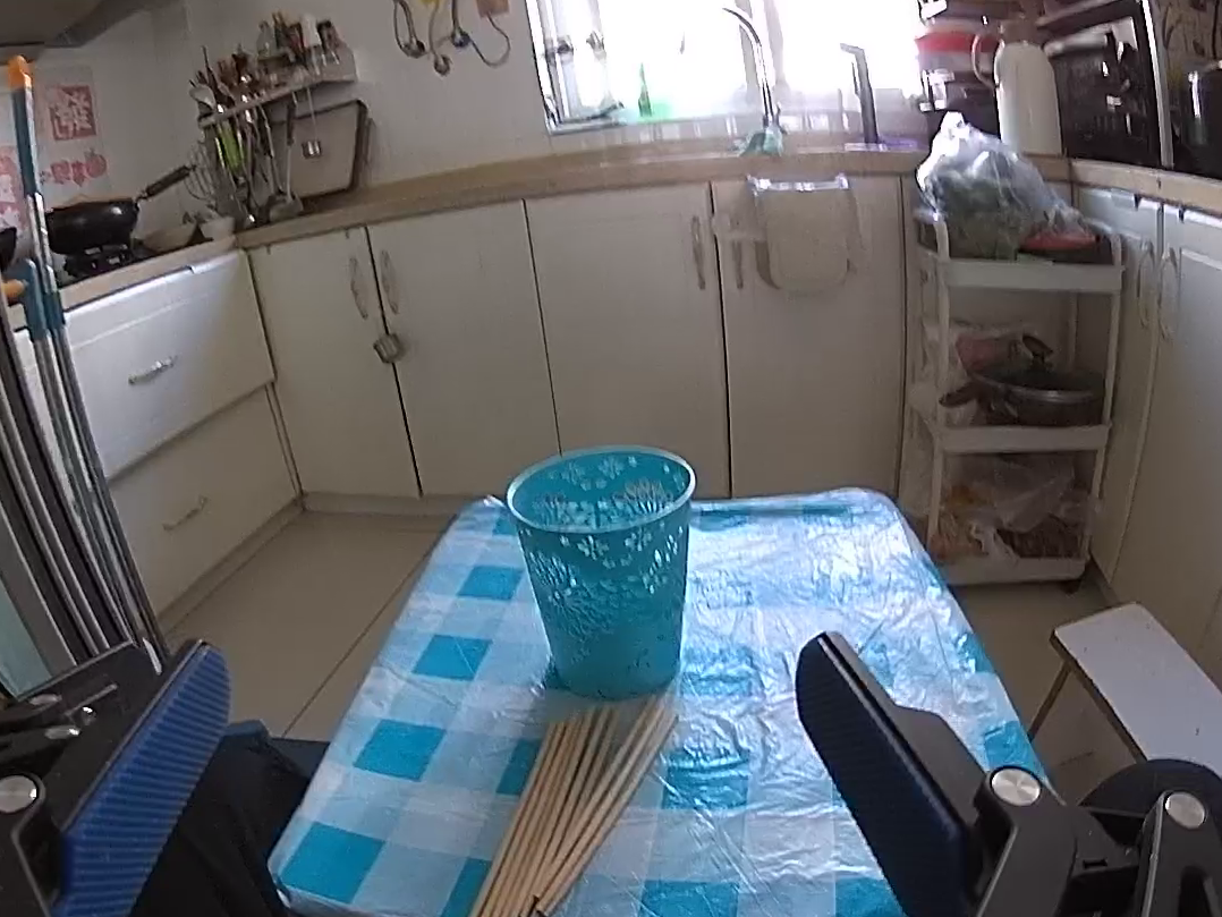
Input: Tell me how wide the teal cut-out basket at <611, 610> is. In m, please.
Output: That'd be about 0.109m.
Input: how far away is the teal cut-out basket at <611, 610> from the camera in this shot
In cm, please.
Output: The depth is 46.1cm.
